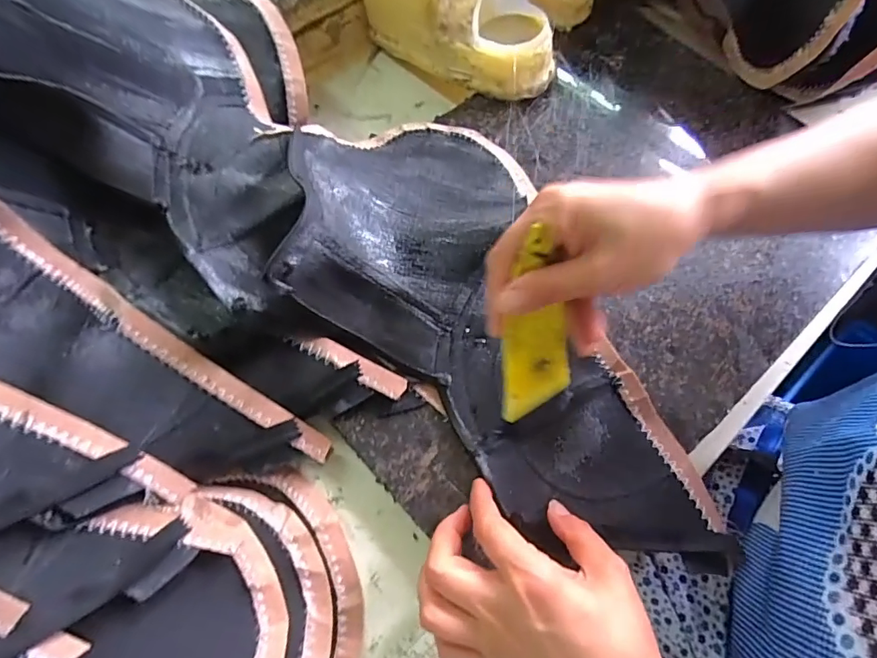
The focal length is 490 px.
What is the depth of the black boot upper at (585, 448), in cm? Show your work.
Edges: (295, 128), (726, 557)
True size ≈ 41.8 cm
Size in pixels = √((726 - 295)² + (557 - 128)²) = 608 px
Distance = focal length · true size / size in pixels = 490 · 41.8 / 608 = 33.7 cm
